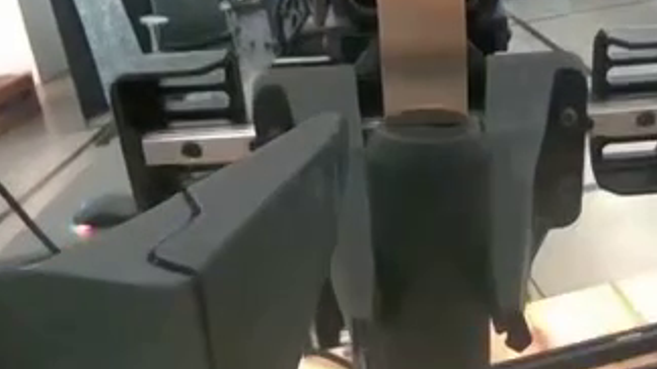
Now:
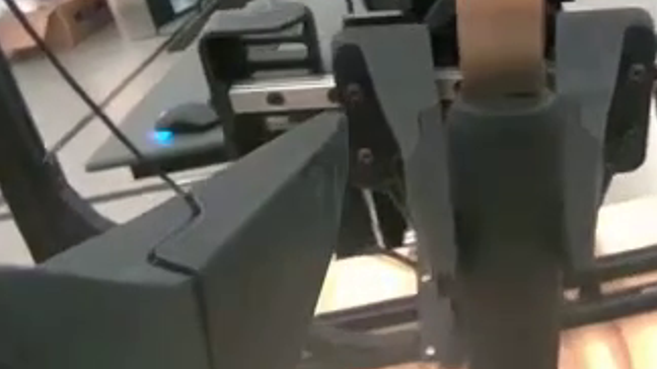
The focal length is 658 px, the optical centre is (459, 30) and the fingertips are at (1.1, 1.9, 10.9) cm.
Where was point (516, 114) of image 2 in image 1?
[438, 142]
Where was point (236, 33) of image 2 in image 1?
[154, 76]
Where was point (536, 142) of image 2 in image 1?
[459, 176]
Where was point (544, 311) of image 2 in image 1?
[478, 363]
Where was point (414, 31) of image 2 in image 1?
[341, 70]
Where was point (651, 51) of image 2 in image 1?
[583, 98]
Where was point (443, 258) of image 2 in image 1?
[360, 302]
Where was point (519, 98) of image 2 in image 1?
[442, 128]
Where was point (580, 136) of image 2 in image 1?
[508, 179]
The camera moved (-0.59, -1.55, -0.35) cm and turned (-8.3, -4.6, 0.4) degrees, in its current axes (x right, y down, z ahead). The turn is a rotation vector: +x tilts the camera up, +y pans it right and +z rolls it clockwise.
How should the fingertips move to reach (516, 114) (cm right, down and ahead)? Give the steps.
Match in image 1: (438, 142)
Lens distortion: small
Without the rotation = (438, 142) rotated by (8.3, 4.6, -0.4) degrees = (491, 46)
Disparity in y = 46 − 114 = -68 px
Pixels from centre = 46 − 30 = 16 px
Depth = (focal length × move down − pixels from centre × move ahead) ÷ disparity = (658 × (-1.55) − 16 × (-0.35)) ÷ (-68) = (-1019.9 − (-5.6)) ÷ (-68) = -1014.3 ÷ (-68) = 14.9 cm
Right of the camera = (x − centre x) × depth ÷ focal length = (516 − 459) × 14.9 ÷ 658 = 1.3 cm
Down from the camera = (y − centre y) × depth ÷ focal length = (114 − 30) × 14.9 ÷ 658 = 1.9 cm
From the fingertips = (right, down, depth) − fingertips = (1.3, 1.9, 14.9) − (1.1, 1.9, 10.9) = (0.2, 0.0, 4.0) cm
Would the fingertips close on that exact spot? no
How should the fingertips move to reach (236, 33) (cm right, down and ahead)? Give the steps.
Match in image 1: (154, 76)
Lens distortion: small
Without the rotation = (154, 76) rotated by (8.3, 4.6, -0.4) degrees = (216, -18)
Disparity in y = -18 − 33 = -51 px
Pixels from centre = -18 − 30 = -48 px
Depth = (focal length × move down − pixels from centre × move ahead) ÷ disparity = (658 × (-1.55) − (-48) × (-0.35)) ÷ (-51) = (-1019.9 − 16.8) ÷ (-51) = -1036.7 ÷ (-51) = 20.3 cm
Right of the camera = (x − centre x) × depth ÷ focal length = (236 − 459) × 20.3 ÷ 658 = -6.9 cm
Down from the camera = (y − centre y) × depth ÷ focal length = (33 − 30) × 20.3 ÷ 658 = 0.1 cm
From the fingertips = (right, down, depth) − fingertips = (-6.9, 0.1, 20.3) − (1.1, 1.9, 10.9) = (-8.0, -1.8, 9.4) cm
Would the fingertips close on that exact spot? no
